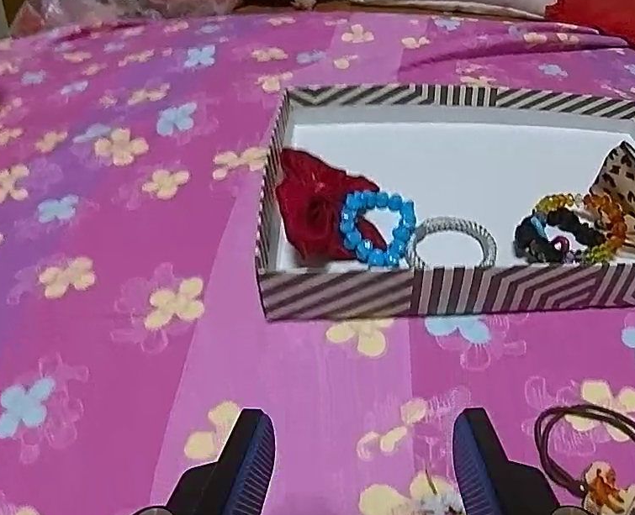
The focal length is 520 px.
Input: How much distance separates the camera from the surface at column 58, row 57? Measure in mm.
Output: 672 mm from the camera.
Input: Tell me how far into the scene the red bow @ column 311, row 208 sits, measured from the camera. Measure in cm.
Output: About 29 cm from the camera.
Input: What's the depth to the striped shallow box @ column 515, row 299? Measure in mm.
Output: I'd say 259 mm.
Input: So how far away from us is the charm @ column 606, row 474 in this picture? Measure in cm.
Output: Close to 19 cm.
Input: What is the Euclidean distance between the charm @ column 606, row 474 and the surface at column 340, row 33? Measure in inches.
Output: ~24 in
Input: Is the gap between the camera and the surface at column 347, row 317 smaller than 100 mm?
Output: no
